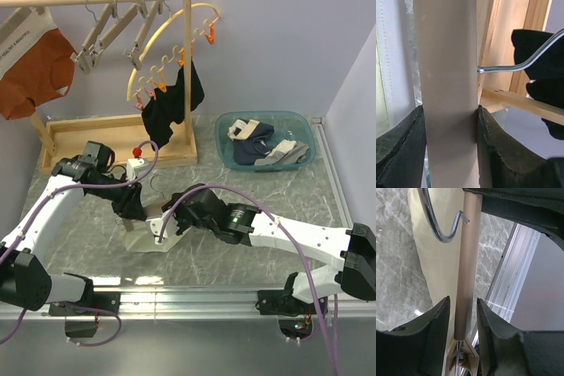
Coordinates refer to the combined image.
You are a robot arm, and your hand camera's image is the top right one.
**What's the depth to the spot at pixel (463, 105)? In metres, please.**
Its depth is about 0.14 metres.

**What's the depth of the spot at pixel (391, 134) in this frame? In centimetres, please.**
Around 10 centimetres.

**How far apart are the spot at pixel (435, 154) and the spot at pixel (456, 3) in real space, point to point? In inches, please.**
Looks like 3 inches.

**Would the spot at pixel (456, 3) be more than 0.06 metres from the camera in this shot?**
yep

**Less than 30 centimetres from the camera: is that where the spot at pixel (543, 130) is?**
nope

